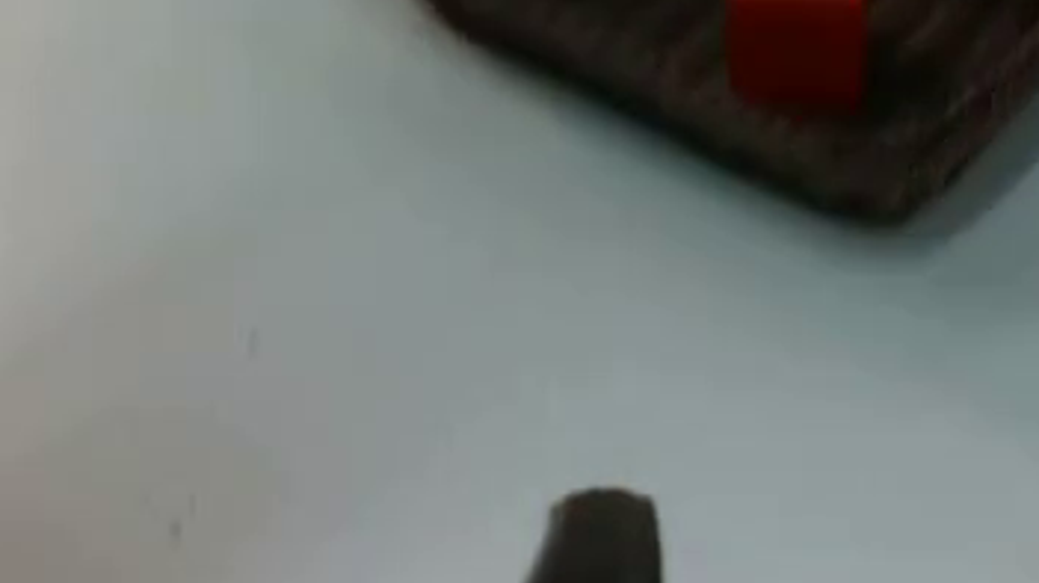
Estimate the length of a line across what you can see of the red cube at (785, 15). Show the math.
Physical size ≈ 4.9 cm
Edges: (726, 13), (865, 20)
Size in the image = sqrt((865 - 726)^2 + (20 - 13)^2) = 139 px
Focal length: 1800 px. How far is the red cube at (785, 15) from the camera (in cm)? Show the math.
Depth = focal length * physical size / size in the image = 1800 * 4.9 / 139 = 63.5 cm
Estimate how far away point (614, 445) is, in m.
0.559
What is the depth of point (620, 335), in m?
0.596
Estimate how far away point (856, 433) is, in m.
0.560
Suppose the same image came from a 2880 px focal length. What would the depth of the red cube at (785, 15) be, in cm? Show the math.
Depth = focal length * physical size / size in the image = 2880 * 4.9 / 139 = 101.5 cm
